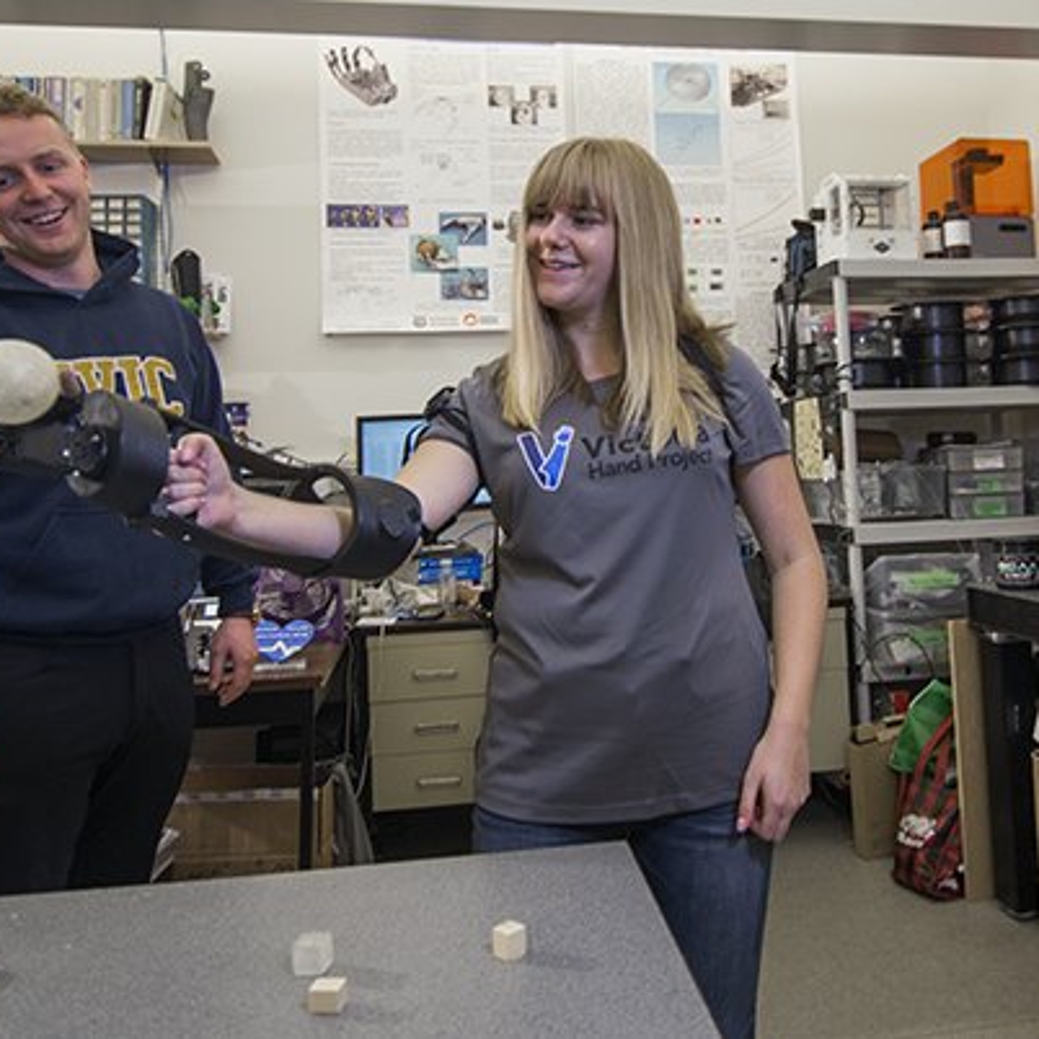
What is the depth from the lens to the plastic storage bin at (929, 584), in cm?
320.5
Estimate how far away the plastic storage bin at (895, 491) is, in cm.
325.6
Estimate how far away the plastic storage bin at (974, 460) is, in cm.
324.6
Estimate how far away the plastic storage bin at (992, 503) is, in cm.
324.0
